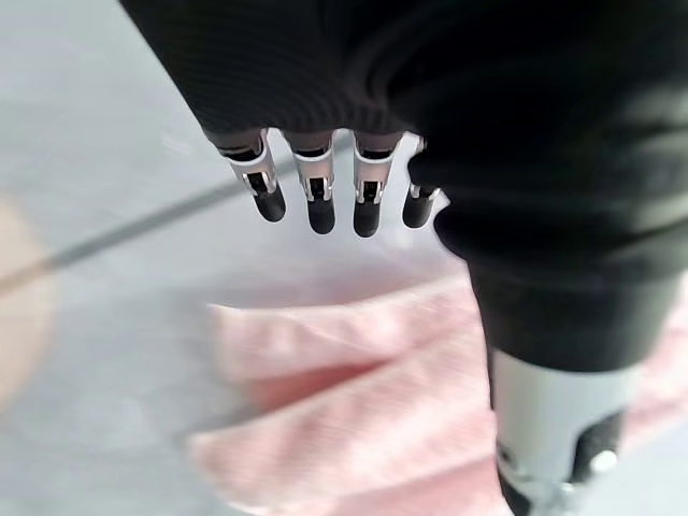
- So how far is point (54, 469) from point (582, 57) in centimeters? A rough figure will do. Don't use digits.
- fifty-eight centimetres
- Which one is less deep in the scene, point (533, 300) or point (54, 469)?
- point (533, 300)
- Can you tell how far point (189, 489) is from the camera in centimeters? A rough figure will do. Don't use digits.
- forty-one centimetres
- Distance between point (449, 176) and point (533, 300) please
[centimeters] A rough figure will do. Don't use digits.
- three centimetres
